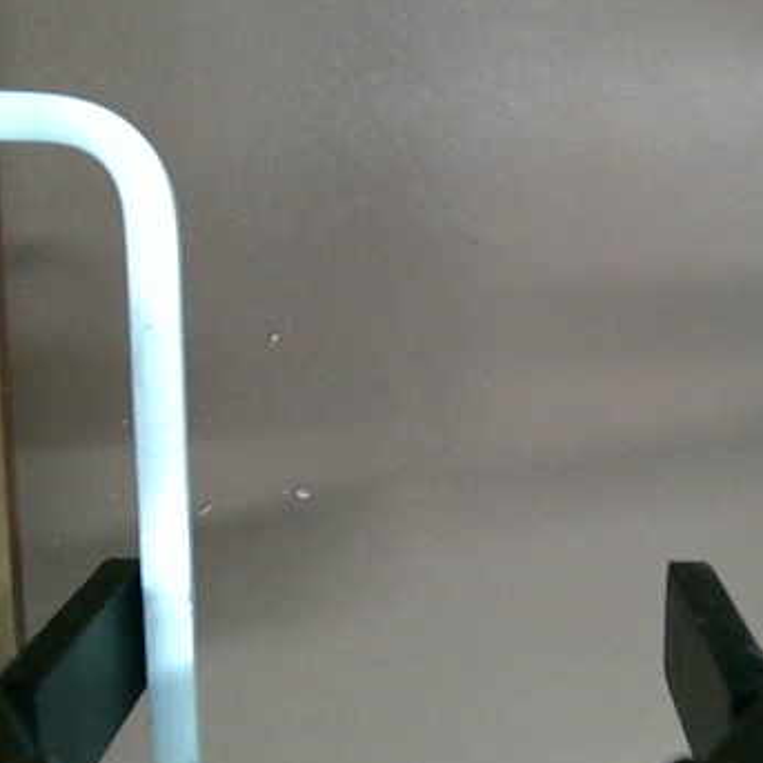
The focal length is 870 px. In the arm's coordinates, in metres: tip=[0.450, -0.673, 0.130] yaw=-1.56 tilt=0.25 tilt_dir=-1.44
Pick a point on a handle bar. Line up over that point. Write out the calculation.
Handle bar: at (156, 412)
Going straight down, the gripper lands at: (339, 444)
Offset right in the picture ≈ -0.041 m
Offset up in the picture ≈ 0.047 m
Picture right, in the arm's axes = (cos(yaw), sin(yaw)) = (cos(-1.56), sin(-1.56)) = (0.011, -1.000)
Picture up, in the arm's axes = (-sin(yaw), cos(yaw)) = (1.000, 0.011)
Move = offset right × picture right + offset up × picture up = -0.041 × (0.011, -1.000) + 0.047 × (1.000, 0.011) = (0.047, 0.042) m
New position = tip + move = (0.450, -0.673) + (0.047, 0.042) = (0.497, -0.631) m
Distance to move = √(0.047² + 0.042²) = 0.063 m
Lined up before the move (within 0.02 m)? 0.063 ≥ 0.02, so no
